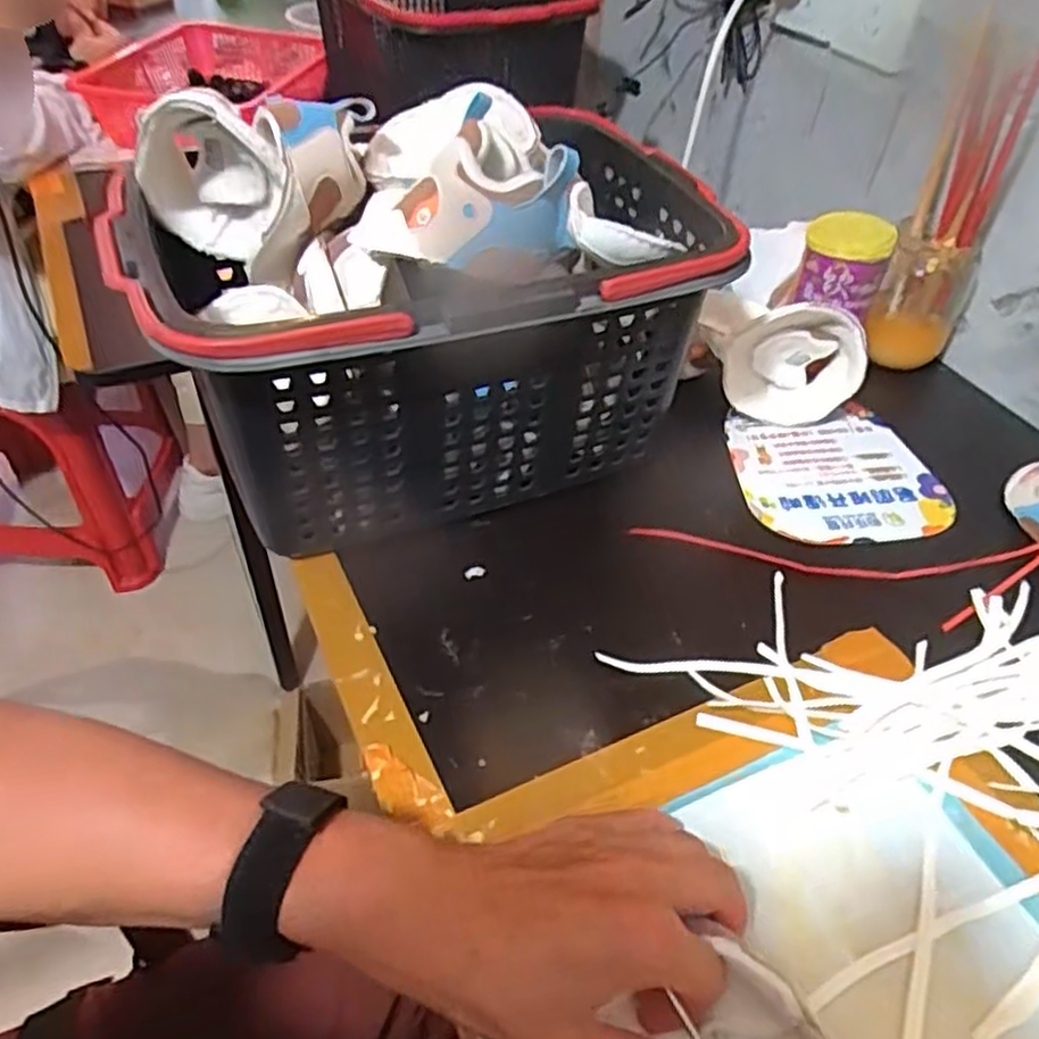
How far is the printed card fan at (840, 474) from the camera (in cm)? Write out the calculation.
Opposite edges: (747, 507), (947, 488)
Real size ≈ 15.2 cm
Apparent size = √((947 - 747)² + (507 - 488)²) = 201 px
Focal length ≈ 810 px
Depth = focal length · real size / apparent size = 810 · 15.2 / 201 = 61.3 cm
